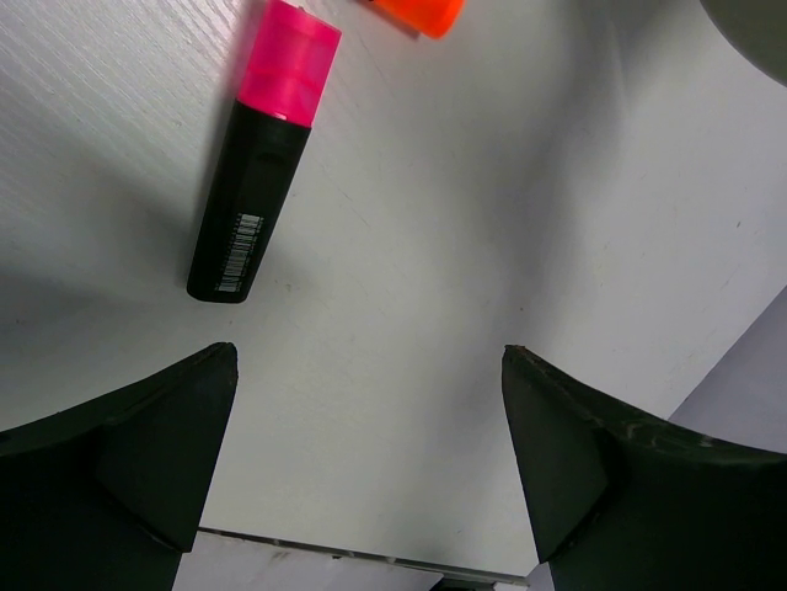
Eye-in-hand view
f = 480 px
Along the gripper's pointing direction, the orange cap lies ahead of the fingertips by 10.6 centimeters.
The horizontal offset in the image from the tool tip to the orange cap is 2.4 centimeters right.
